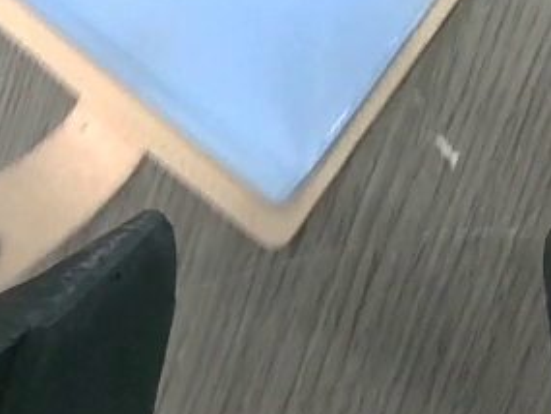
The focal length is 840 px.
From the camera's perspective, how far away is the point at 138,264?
0.128 meters

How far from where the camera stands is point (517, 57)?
16.7 cm

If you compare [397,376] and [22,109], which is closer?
[397,376]

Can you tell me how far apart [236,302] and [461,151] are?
6.2 cm

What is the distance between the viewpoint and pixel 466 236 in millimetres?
174

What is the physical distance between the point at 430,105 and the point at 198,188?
5.7 centimetres

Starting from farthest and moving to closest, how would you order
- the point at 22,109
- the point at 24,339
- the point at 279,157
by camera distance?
the point at 22,109 → the point at 279,157 → the point at 24,339

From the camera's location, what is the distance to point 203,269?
198mm

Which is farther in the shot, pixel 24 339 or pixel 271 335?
pixel 271 335

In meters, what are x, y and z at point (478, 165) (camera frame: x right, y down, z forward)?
(0.043, -0.009, 0.172)

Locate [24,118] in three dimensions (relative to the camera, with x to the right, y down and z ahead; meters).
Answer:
(-0.061, -0.022, 0.212)

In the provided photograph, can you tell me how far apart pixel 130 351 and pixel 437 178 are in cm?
7.9

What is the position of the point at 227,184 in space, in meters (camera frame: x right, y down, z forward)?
(-0.010, -0.005, 0.193)

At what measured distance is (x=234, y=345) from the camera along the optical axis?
0.644 feet

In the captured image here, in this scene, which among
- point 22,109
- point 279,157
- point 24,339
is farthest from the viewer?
point 22,109

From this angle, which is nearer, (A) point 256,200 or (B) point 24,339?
(B) point 24,339

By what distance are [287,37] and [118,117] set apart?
0.155 ft

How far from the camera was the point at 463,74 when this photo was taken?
0.563 ft

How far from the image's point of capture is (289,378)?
0.630 ft

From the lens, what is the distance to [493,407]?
17.6 centimetres

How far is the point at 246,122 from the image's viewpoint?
0.603ft

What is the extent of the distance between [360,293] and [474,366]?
29 mm
